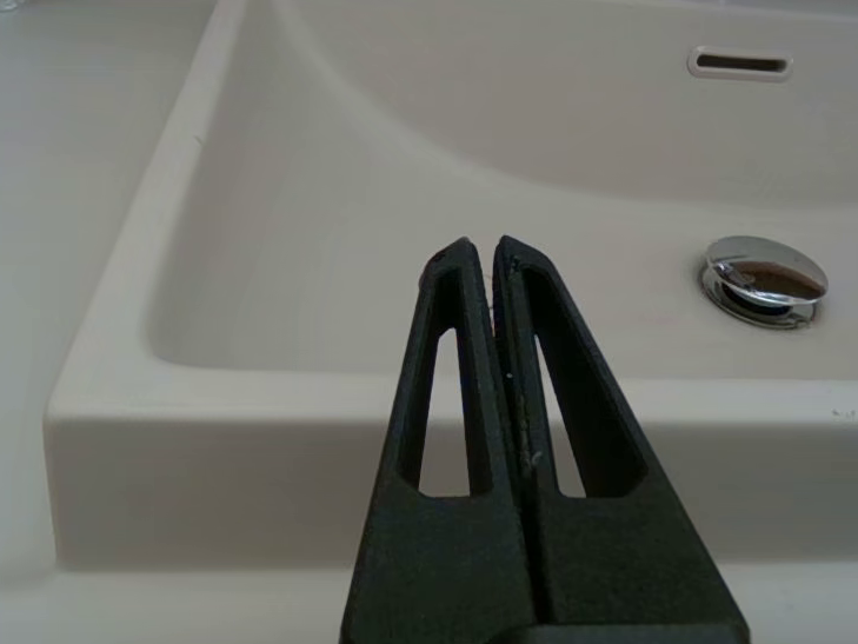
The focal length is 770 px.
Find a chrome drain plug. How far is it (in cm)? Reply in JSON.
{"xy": [764, 279], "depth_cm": 43.2}
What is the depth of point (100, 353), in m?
0.172
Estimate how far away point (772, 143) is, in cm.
49.8
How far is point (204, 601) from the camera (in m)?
0.191
